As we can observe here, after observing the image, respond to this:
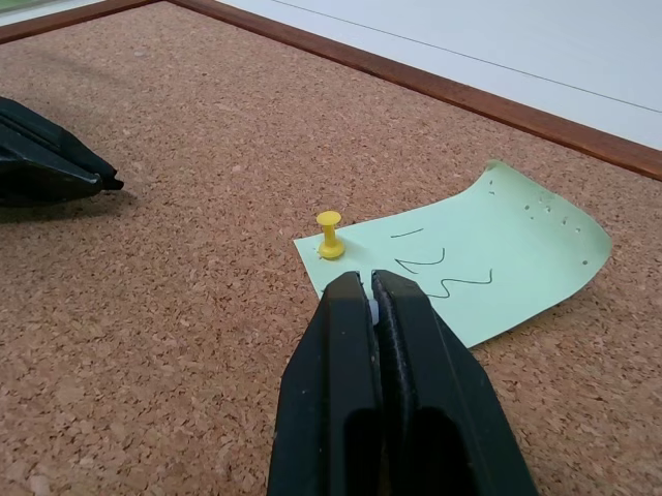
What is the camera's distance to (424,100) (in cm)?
18.1

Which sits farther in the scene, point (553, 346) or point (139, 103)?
point (139, 103)

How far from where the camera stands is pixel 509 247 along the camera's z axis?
0.117 metres

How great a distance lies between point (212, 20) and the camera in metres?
0.245

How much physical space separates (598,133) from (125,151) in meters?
0.184

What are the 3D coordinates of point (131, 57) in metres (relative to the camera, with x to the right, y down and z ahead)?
(-0.099, -0.098, 0.207)

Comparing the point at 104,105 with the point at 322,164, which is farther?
the point at 104,105

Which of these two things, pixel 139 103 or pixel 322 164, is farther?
pixel 139 103

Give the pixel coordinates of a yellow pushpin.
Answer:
[331, 235]

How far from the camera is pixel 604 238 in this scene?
10.8 cm

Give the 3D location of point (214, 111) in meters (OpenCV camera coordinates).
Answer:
(-0.047, -0.058, 0.171)

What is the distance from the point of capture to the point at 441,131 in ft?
0.539

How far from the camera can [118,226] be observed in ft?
0.404

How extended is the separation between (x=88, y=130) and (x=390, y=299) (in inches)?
5.63

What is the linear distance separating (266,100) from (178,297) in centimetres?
10.6

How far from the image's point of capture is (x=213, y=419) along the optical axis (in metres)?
0.085

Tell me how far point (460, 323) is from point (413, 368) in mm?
41

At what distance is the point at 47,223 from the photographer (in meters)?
0.124
